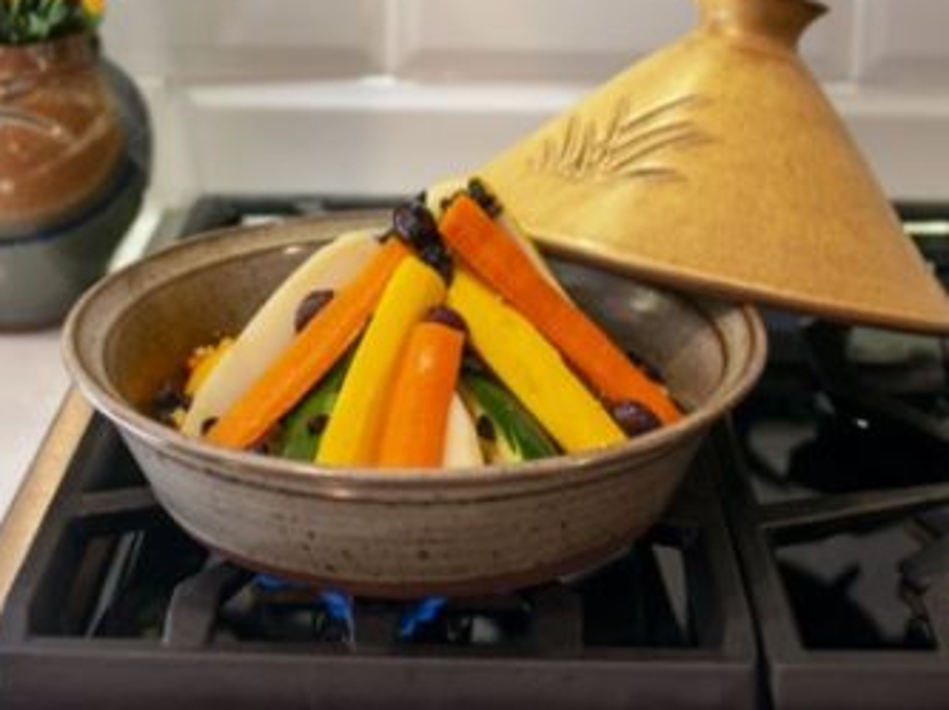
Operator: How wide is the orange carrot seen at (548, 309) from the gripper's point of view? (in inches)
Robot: Somewhere near 0.7 in.
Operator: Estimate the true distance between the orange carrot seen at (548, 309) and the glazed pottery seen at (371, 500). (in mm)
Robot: Straight line: 165 mm.
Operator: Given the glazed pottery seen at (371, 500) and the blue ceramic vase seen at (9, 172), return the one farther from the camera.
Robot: My answer is the blue ceramic vase.
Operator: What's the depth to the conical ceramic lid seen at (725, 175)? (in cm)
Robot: The camera is 115.3 cm from the conical ceramic lid seen at (725, 175).
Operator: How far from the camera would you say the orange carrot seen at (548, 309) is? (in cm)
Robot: The orange carrot seen at (548, 309) sits about 108.9 cm away.
